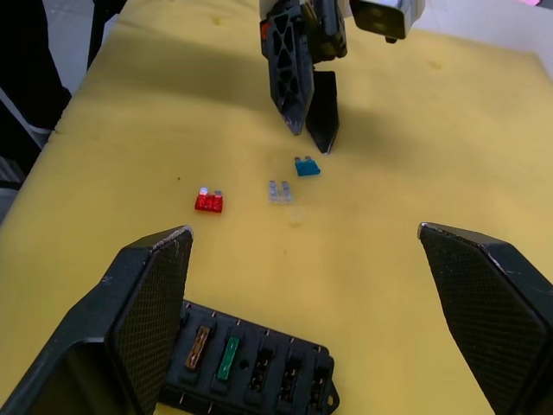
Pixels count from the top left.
the spot at (438, 251) distance from viewpoint (centimeters) = 9.4
the spot at (297, 183) camera depth (centimeters) = 25.0
straight-line distance the spot at (297, 183) to the spot at (48, 169) (centimeters) = 16.7
the spot at (537, 273) camera depth (centimeters) = 6.7
estimated 3D distance, the spot at (521, 286) to the spot at (174, 322) (centimeters) = 7.8
the spot at (521, 286) depth estimate (centimeters) = 6.4
d(the spot at (537, 273), the spot at (520, 349)) (centimeters) = 1.5
the spot at (48, 169) distance to camera (centimeters) = 21.7
